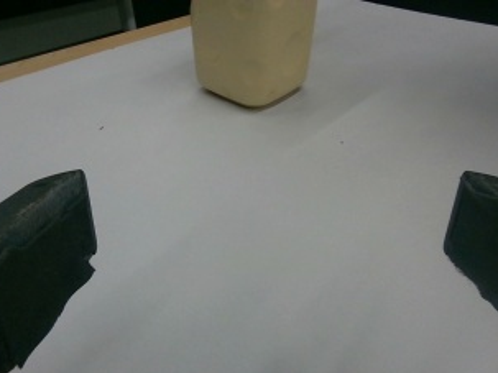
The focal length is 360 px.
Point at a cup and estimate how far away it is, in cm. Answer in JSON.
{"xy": [253, 50], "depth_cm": 26.3}
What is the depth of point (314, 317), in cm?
16.2
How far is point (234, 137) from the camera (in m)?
0.27
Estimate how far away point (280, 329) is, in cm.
15.7
